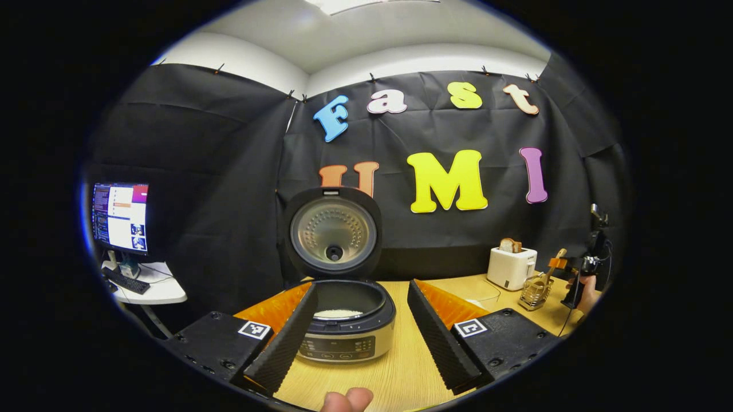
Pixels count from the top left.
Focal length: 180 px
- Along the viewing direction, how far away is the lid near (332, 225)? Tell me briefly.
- The lid near (332, 225) has a depth from the camera of 40.1 cm.
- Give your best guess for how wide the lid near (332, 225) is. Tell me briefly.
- To fit around the lid near (332, 225), the fingers should spread 21.8 cm.
